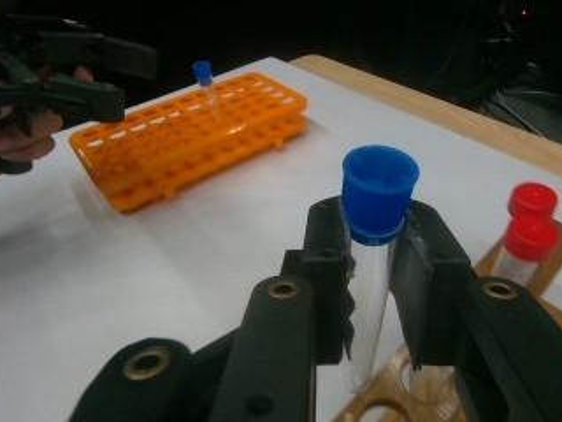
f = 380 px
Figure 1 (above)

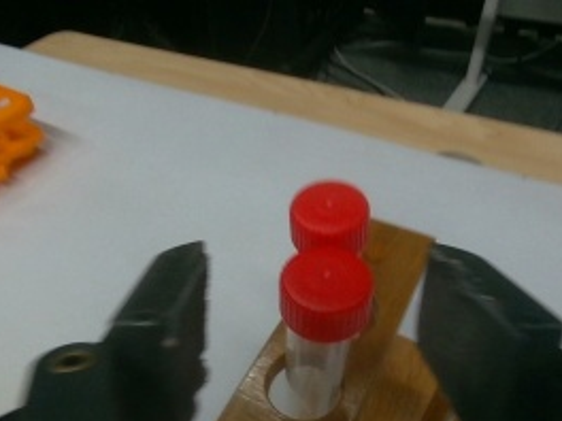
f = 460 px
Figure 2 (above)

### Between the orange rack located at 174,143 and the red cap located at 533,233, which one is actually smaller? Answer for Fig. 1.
the red cap

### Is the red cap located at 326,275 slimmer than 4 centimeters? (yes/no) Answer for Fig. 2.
yes

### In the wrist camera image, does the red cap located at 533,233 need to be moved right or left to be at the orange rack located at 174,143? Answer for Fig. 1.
left

